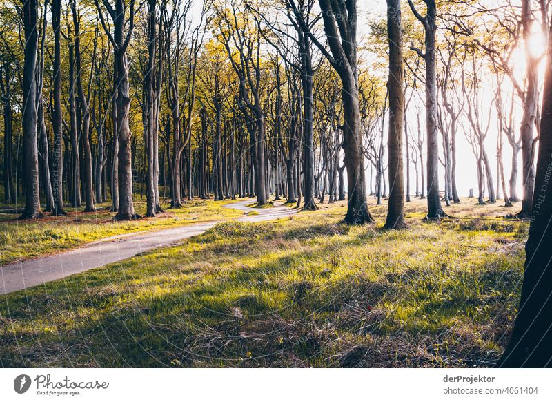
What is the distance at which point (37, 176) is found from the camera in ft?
44.2

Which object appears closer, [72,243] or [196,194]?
[72,243]

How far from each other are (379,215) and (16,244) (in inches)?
521

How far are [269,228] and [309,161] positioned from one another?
10175 mm

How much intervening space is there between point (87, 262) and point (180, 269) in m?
2.88

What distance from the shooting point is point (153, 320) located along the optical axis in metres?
3.81

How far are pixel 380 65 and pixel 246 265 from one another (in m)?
24.4

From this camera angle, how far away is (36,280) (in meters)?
6.12

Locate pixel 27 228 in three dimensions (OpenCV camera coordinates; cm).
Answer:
(-827, 93, 1069)

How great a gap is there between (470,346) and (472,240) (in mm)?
4921

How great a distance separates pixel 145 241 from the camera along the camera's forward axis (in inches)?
415

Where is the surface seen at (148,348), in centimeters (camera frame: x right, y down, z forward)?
(-129, 149, 324)

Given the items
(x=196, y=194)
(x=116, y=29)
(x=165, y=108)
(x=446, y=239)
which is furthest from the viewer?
(x=196, y=194)

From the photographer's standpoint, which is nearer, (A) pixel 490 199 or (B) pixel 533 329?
(B) pixel 533 329

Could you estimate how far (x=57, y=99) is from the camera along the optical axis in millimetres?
17656

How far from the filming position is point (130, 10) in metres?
14.8

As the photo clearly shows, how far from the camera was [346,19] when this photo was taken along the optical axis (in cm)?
1166

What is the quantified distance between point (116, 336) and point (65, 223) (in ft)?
39.2

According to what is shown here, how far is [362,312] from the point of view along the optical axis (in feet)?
11.1

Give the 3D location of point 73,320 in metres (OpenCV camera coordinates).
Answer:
(-2.49, 1.47, 3.94)

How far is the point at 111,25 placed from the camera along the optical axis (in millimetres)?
18906

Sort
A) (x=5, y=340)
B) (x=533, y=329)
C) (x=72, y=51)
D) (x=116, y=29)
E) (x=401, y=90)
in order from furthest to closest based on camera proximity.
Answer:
(x=72, y=51) > (x=116, y=29) > (x=401, y=90) > (x=5, y=340) > (x=533, y=329)

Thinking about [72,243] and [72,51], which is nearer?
[72,243]
